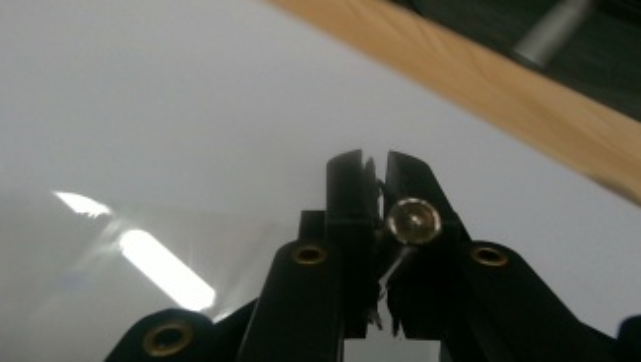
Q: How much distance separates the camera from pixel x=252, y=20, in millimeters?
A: 294
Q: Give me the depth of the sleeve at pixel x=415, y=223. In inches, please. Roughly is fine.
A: 3
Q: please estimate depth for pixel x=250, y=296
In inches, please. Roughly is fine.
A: 7
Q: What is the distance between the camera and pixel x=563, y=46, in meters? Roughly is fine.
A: 1.30
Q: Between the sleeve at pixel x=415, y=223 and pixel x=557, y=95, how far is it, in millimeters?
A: 264
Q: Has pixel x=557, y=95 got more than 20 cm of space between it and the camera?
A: Yes
